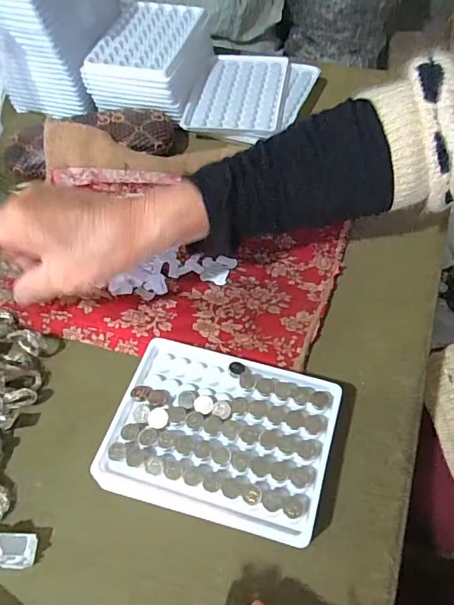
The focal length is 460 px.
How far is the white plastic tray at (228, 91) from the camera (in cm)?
48.3
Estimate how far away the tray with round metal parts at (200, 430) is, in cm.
28.8
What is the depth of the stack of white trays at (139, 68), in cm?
48.5
